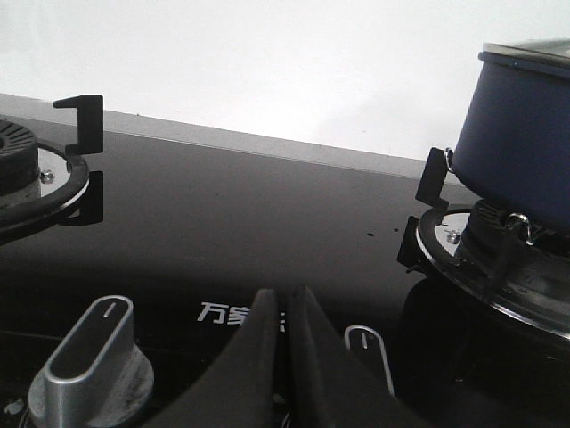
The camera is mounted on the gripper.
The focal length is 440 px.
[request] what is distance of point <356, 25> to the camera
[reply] 51.5 centimeters
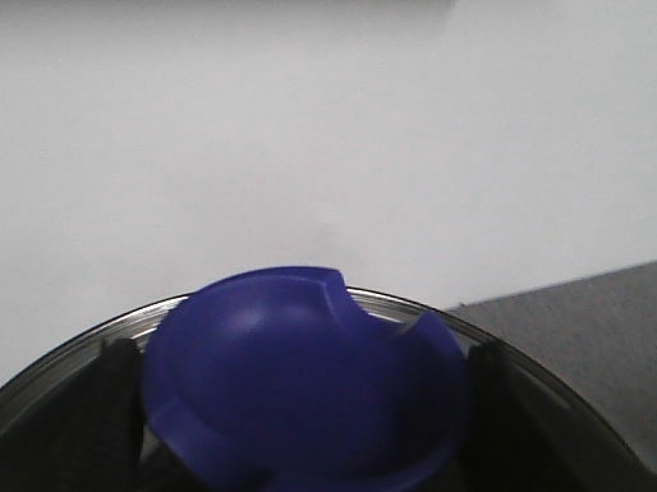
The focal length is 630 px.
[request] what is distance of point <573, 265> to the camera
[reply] 58.6 centimeters
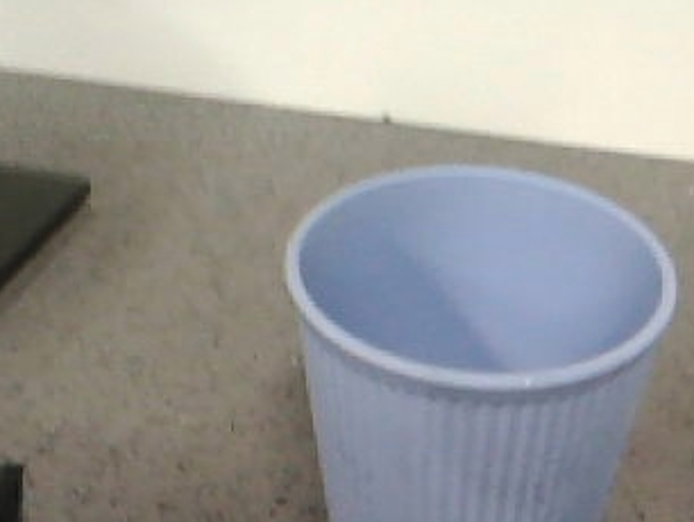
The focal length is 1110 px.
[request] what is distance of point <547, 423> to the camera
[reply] 20.7 centimeters
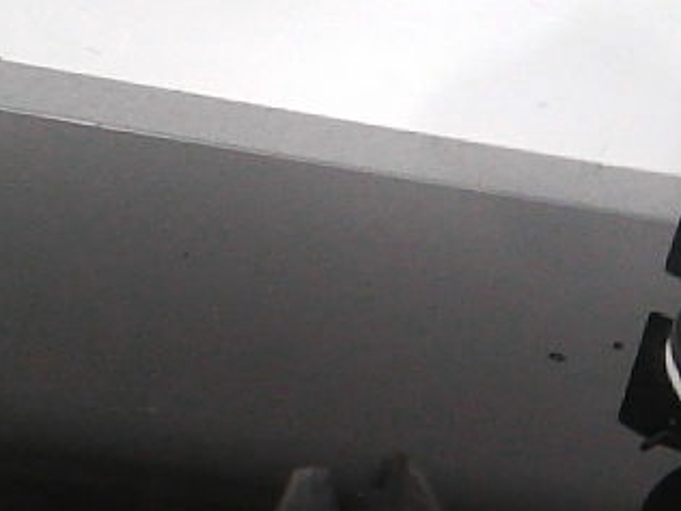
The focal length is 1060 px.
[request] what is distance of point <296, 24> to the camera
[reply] 55.2 centimeters
